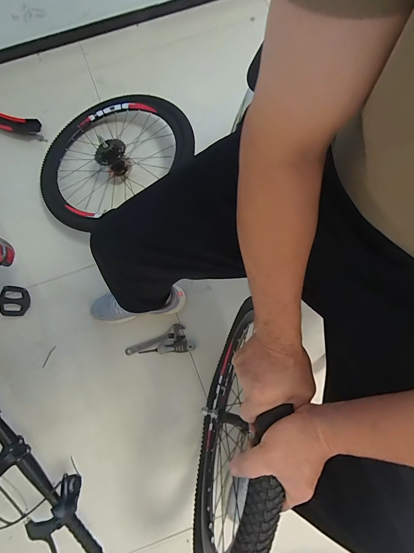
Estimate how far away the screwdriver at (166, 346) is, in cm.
85.8
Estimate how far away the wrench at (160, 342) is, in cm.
87.5
